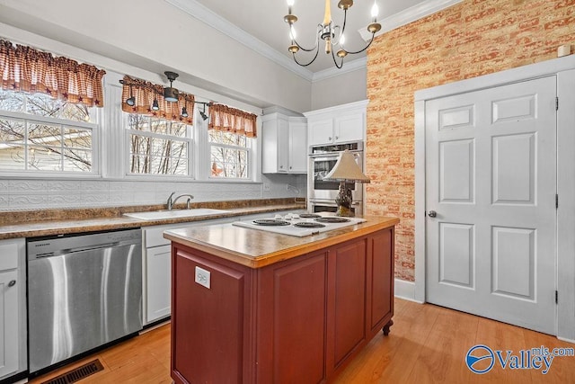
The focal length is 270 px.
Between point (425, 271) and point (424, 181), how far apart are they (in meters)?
0.95

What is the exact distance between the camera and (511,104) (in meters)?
2.40

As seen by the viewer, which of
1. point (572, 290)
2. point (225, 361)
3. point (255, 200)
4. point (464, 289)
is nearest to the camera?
point (225, 361)

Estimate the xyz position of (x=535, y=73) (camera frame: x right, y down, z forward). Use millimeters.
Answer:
(2056, -985, 2277)

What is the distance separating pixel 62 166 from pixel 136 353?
1.70m

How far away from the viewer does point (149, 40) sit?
8.40ft

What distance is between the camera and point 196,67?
2.96 m

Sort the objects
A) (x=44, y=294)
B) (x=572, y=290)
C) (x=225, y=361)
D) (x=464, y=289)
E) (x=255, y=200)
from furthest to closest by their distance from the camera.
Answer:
1. (x=255, y=200)
2. (x=464, y=289)
3. (x=572, y=290)
4. (x=44, y=294)
5. (x=225, y=361)

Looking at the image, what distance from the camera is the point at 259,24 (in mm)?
3229

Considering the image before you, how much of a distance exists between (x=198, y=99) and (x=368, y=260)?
8.92 ft

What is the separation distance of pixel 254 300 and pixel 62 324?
1577mm

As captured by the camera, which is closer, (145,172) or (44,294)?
(44,294)

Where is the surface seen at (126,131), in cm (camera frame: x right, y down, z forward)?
(-162, -61, 276)

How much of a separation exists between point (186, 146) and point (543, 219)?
3.61 m

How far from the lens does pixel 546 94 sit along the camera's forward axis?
2.25 meters

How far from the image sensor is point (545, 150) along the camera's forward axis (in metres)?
2.26

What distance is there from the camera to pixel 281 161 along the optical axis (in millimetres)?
4141

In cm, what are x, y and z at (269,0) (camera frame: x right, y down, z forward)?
(-19, -195, 279)

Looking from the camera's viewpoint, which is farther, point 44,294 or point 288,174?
point 288,174

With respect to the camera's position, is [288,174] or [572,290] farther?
[288,174]

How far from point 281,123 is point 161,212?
7.11ft

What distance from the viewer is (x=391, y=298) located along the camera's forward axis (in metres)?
2.29

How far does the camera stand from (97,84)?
245 centimetres
